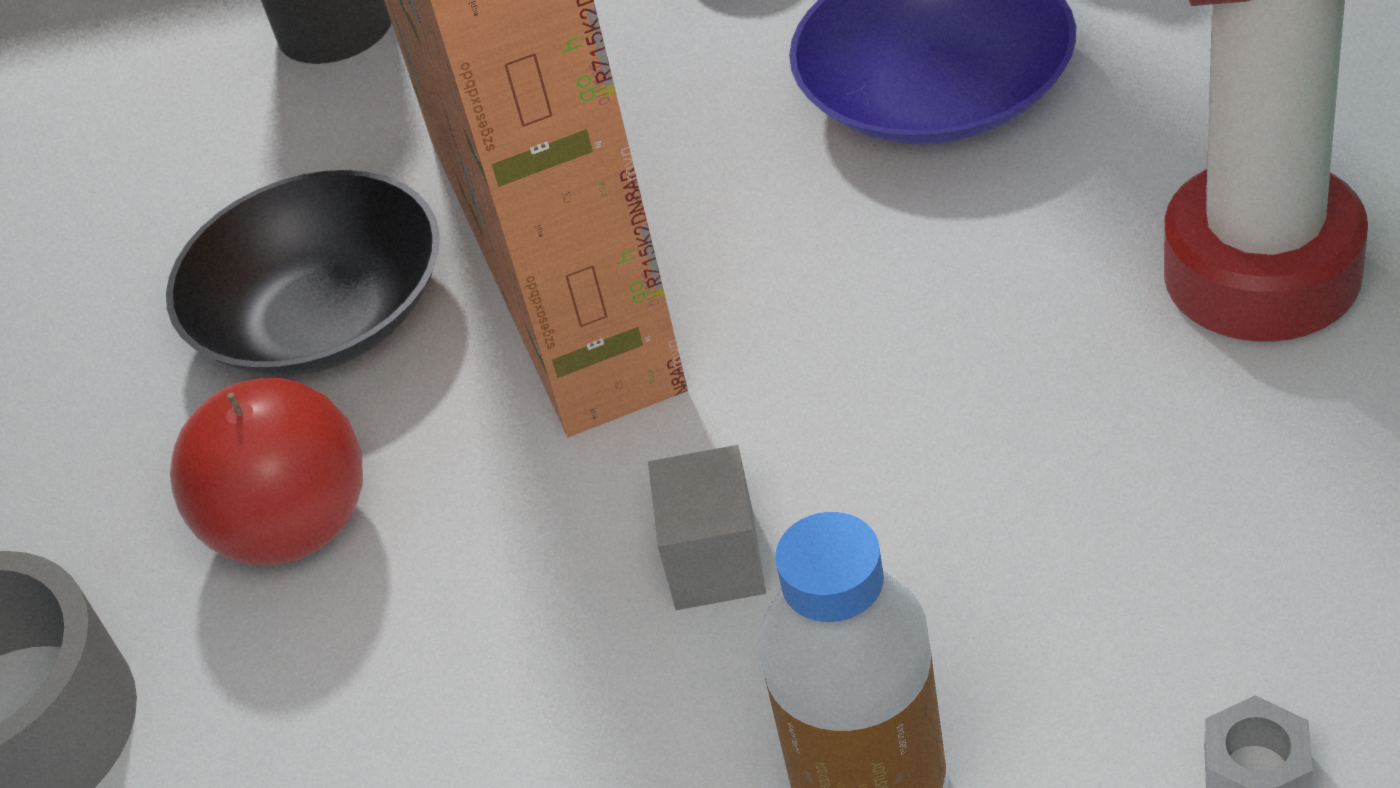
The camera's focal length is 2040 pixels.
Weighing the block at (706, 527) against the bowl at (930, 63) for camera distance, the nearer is the block.
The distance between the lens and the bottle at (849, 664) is 59.1 cm.
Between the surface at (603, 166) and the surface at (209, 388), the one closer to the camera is the surface at (603, 166).
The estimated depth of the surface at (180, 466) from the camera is 75.5 cm.
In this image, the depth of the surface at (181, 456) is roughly 75.6 cm.
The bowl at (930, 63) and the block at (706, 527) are 30.2 cm apart.
